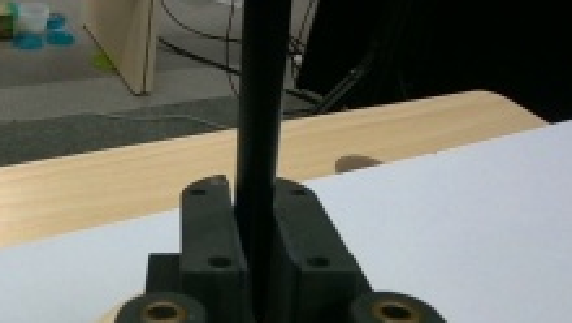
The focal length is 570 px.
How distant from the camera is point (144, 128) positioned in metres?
1.568

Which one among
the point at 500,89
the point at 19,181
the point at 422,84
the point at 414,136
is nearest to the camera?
the point at 19,181

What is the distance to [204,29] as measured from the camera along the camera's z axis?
2.148 meters

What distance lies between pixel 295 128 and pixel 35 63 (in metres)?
1.514

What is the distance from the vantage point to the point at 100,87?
1.699 metres

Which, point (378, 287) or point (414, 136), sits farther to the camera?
point (414, 136)

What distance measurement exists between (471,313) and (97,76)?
1.620m

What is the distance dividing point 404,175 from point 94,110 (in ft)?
4.365

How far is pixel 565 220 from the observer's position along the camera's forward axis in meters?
0.429

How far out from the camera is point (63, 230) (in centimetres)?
33.3

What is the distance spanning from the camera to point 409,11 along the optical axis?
52.57 inches

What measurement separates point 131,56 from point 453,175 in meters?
1.414

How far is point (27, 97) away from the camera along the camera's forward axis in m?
1.566

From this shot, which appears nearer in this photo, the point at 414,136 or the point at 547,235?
the point at 547,235

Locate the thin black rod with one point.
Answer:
(266,69)

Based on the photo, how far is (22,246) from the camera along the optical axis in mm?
291

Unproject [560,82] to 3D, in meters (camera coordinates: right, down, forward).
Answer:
(0.487, -0.141, 1.113)

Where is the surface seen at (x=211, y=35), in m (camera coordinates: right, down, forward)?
(-0.283, -0.471, 2.121)
